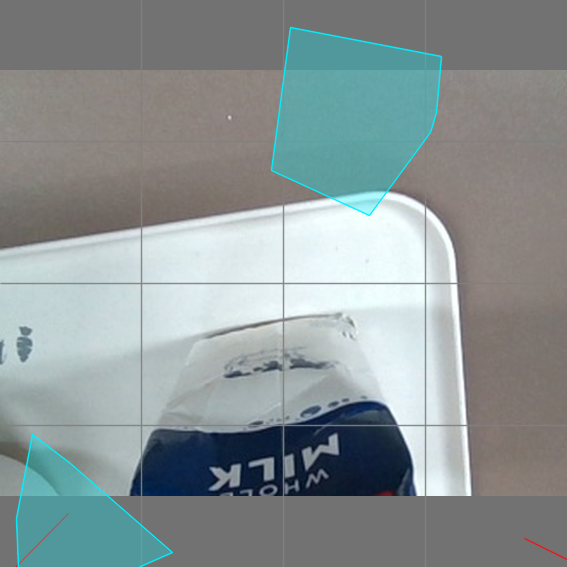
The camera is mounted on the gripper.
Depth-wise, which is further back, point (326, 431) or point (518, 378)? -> point (518, 378)
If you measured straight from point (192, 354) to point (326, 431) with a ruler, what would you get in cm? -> 12.3
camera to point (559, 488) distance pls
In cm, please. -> 32.0
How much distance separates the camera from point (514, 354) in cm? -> 30.3
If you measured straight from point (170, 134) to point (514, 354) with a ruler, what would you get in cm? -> 18.2
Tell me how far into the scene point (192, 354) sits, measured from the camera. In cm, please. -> 28.4
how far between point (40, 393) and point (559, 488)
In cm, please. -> 25.8
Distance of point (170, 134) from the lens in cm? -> 28.1
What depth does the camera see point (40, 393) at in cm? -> 30.7
